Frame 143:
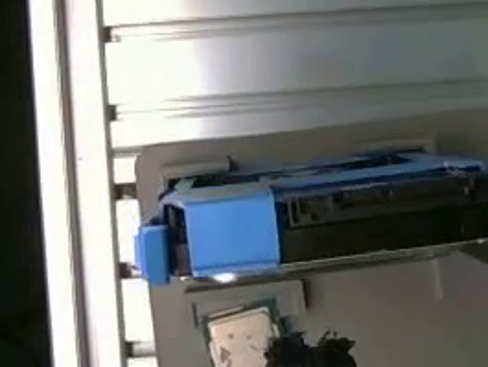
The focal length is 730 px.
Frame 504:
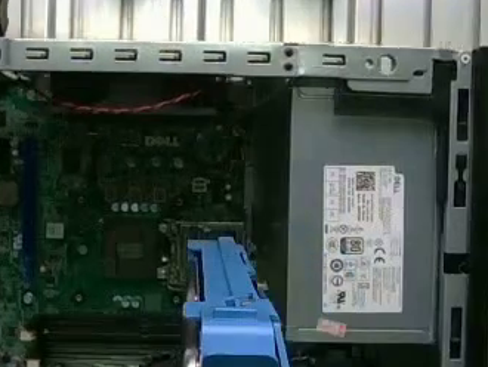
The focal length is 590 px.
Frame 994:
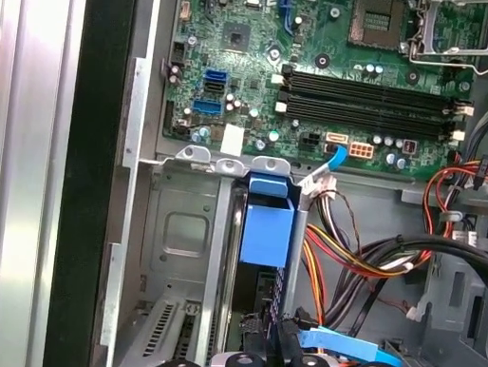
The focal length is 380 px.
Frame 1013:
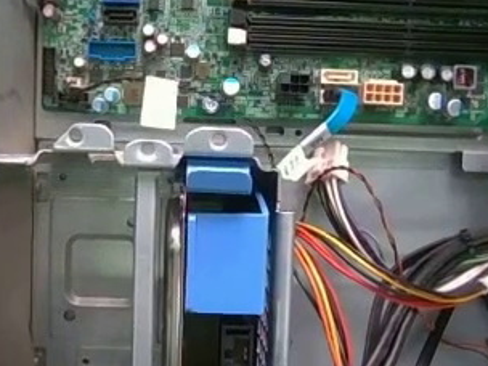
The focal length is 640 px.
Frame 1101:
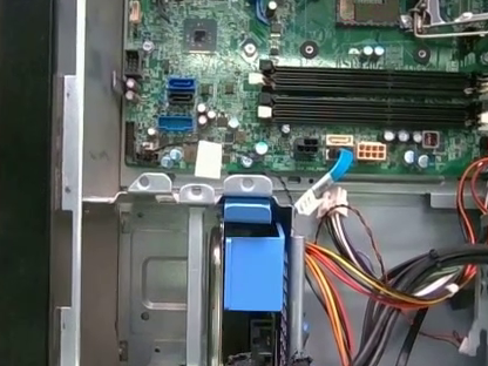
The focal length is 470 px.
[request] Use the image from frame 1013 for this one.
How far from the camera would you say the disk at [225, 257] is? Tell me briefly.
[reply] Estimated at 16.6 cm.
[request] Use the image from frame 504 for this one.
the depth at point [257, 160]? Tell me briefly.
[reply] That's 42.9 cm.
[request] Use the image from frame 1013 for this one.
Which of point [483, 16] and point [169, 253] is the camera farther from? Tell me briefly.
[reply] It would be point [483, 16].
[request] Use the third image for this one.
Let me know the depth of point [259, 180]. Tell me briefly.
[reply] Around 16.3 cm.
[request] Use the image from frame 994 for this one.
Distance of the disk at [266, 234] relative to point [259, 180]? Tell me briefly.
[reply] Straight line: 2.6 cm.
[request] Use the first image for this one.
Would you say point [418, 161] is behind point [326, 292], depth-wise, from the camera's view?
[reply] no
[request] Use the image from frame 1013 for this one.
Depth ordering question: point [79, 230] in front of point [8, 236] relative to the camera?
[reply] no
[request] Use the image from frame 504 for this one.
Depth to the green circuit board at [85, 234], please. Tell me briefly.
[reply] I'd estimate 43.6 cm.
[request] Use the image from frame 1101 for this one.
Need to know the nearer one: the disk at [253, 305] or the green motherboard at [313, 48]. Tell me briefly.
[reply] Looks like the disk.
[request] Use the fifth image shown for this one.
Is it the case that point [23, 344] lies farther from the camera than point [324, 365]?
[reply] no
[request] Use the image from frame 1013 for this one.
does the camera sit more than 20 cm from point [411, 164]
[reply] yes
